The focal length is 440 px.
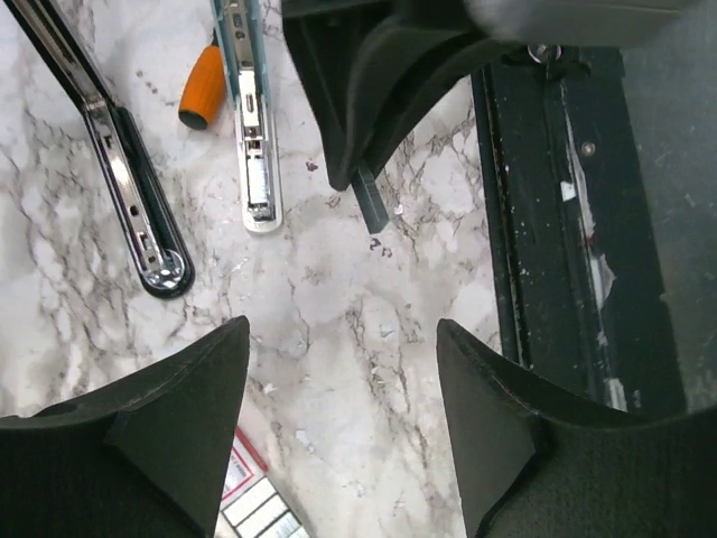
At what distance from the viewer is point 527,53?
38.5 centimetres

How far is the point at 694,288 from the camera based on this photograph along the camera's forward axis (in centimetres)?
36.3

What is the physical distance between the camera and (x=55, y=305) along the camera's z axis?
30.8cm

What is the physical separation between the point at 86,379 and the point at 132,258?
0.09m

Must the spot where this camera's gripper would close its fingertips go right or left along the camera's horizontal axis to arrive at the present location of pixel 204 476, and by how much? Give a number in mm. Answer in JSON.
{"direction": "left", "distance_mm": 32}

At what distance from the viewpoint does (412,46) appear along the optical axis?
12.3 centimetres

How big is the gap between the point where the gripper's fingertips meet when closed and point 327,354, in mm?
179

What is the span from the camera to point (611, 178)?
37.2cm

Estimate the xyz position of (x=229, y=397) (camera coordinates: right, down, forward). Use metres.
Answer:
(-0.038, 0.035, 0.125)

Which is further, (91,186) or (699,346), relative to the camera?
(699,346)

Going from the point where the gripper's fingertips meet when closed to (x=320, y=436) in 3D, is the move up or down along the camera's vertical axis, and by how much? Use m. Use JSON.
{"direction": "down", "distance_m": 0.096}

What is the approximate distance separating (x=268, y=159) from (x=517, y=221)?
0.668 feet

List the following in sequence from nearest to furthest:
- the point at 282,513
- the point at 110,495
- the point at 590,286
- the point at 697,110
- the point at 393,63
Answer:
1. the point at 110,495
2. the point at 393,63
3. the point at 282,513
4. the point at 590,286
5. the point at 697,110

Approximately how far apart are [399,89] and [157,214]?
0.730ft

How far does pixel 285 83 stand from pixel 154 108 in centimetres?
10.5

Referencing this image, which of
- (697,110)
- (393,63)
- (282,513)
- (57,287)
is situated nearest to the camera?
(393,63)

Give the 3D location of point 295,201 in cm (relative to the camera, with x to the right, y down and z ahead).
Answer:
(-5.2, -5.7, 34.1)

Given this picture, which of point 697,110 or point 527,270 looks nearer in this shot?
point 527,270

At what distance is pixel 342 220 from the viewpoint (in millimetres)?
342

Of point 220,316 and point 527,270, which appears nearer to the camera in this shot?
point 220,316

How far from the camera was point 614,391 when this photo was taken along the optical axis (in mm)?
339

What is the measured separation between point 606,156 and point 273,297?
30.5cm

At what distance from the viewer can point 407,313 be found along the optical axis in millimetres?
335

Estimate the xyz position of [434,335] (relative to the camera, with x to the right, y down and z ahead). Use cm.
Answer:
(5.5, 4.6, 33.4)

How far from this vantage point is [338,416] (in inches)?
12.42

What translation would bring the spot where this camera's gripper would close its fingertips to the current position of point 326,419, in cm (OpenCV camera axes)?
(-1.9, 8.5, 16.5)

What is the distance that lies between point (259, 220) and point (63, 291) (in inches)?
5.81
